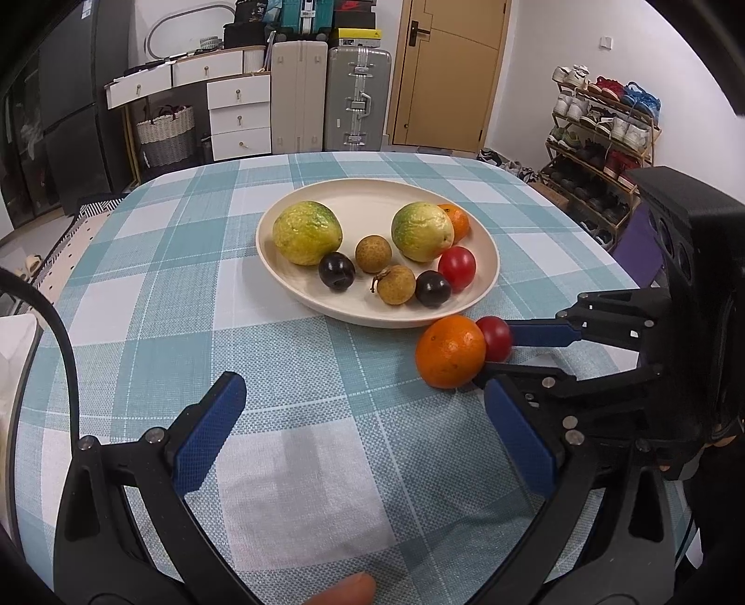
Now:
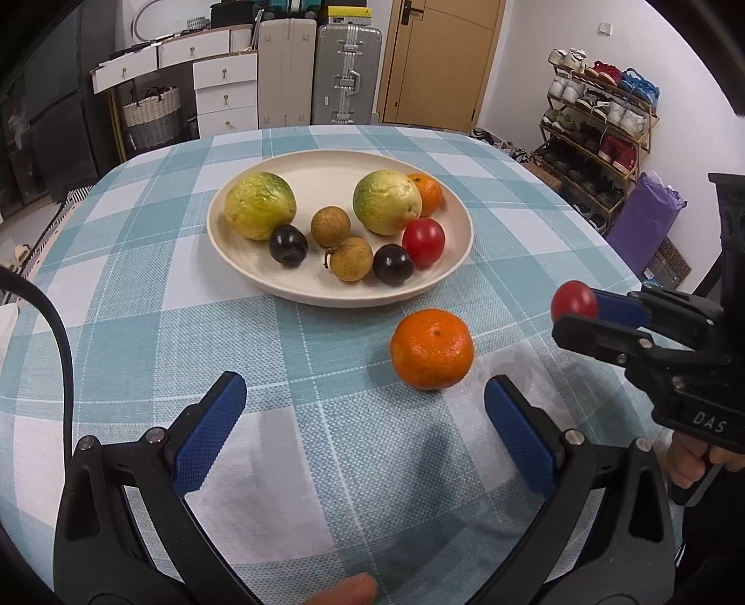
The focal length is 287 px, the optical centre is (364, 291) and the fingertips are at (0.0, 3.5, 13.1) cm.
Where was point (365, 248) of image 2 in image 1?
[410, 275]
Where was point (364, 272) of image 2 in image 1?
[409, 297]
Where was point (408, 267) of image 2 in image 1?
[446, 292]
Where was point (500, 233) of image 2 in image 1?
[520, 257]
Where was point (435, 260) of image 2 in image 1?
[467, 285]
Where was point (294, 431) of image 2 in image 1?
[356, 439]
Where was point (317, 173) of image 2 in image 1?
[353, 201]
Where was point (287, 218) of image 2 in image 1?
[335, 246]
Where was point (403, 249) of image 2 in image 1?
[441, 275]
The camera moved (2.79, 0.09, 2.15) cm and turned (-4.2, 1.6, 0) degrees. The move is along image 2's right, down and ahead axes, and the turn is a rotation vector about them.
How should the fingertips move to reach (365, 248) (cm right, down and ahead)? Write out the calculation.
Same point in image 1: (410, 275)
Lens distortion: small
Corrected for the turn = (410, 275) rotated by (4.2, -1.6, 0) degrees = (402, 254)
Parallax in x = 402 − 365 = 37 px
Pixels from centre = 402 − 364 = 38 px
Depth = (focal length × move right − pixels from centre × move ahead) ÷ parallax = (287 × 2.79 − 38 × 2.15) ÷ 37 = (800.73 − 81.7) ÷ 37 = 719.03 ÷ 37 = 19.4 cm
Right of the camera = (x − centre x) × depth ÷ focal length = (365 − 364) × 19.4 ÷ 287 = 0.1 cm
Down from the camera = (y − centre y) × depth ÷ focal length = (248 − 291) × 19.4 ÷ 287 = -2.9 cm
Offset = (right, down, depth) − fingertips = (0.1, -2.9, 19.4) − (0.0, 3.5, 13.1) = (0.1, -6.4, 6.3) cm
Between the fingers? no
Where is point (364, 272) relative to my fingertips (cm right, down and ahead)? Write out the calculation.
Same point in image 1: (409, 297)
Lens distortion: small
Corrected for the turn = (409, 297) rotated by (4.2, -1.6, 0) degrees = (401, 276)
Parallax in x = 401 − 364 = 37 px
Pixels from centre = 401 − 364 = 37 px
Depth = (focal length × move right − pixels from centre × move ahead) ÷ parallax = (287 × 2.79 − 37 × 2.15) ÷ 37 = (800.73 − 79.55) ÷ 37 = 721.18 ÷ 37 = 19.5 cm
Right of the camera = (x − centre x) × depth ÷ focal length = (364 − 364) × 19.5 ÷ 287 = 0.0 cm
Down from the camera = (y − centre y) × depth ÷ focal length = (272 − 291) × 19.5 ÷ 287 = -1.3 cm
Offset = (right, down, depth) − fingertips = (0.0, -1.3, 19.5) − (0.0, 3.5, 13.1) = (0.0, -4.8, 6.4) cm
Between the fingers? no
